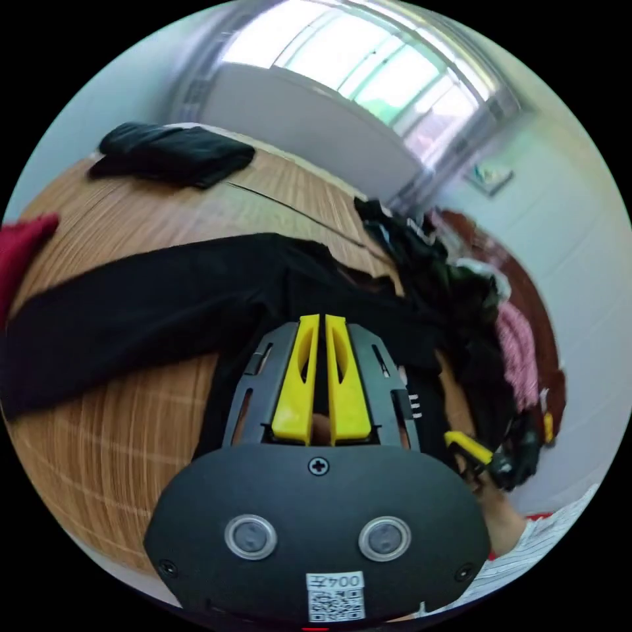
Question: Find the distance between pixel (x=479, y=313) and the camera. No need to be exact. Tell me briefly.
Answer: The distance between the lens and pixel (x=479, y=313) is 61 centimetres.

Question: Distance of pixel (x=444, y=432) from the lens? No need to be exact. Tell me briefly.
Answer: Judging by eye, pixel (x=444, y=432) is 44 centimetres from the camera.

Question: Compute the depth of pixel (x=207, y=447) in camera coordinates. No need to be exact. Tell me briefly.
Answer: From the lens, pixel (x=207, y=447) is about 19 centimetres away.

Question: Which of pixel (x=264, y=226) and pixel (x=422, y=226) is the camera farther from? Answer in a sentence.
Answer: Given pixel (x=264, y=226) and pixel (x=422, y=226), the farther one from the lens is pixel (x=422, y=226).

